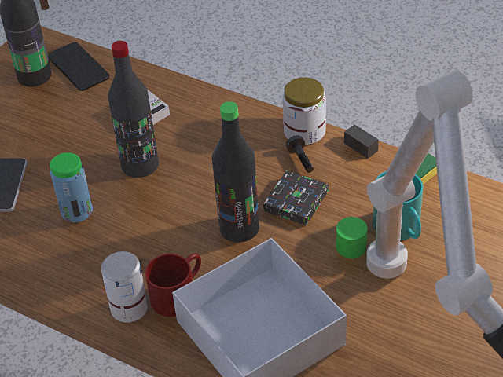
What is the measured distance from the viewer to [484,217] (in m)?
2.013

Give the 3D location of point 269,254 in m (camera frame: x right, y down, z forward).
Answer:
(0.032, 0.117, 1.919)

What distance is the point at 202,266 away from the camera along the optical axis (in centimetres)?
196.4

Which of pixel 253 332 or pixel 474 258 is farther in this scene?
pixel 253 332

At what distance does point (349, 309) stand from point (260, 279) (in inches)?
6.75

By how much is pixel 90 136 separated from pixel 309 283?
642 mm

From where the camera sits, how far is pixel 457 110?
5.003 ft

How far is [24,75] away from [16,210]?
0.379 m

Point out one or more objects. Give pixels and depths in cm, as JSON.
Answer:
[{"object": "bottle", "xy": [235, 180], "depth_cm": 188.4}, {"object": "cylinder", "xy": [351, 237], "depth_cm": 192.7}]

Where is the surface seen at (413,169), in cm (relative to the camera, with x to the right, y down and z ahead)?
(25.5, -3.0, 169.7)

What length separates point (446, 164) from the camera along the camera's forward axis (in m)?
1.521

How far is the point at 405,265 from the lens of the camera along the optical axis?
191.9 cm

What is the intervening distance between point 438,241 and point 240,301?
386 millimetres

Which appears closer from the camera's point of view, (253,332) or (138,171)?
(253,332)

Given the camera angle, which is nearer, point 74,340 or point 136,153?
point 136,153

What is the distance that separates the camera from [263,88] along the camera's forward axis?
3.515 m

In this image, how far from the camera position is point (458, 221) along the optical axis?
151.8cm

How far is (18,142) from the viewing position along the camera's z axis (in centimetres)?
222.6
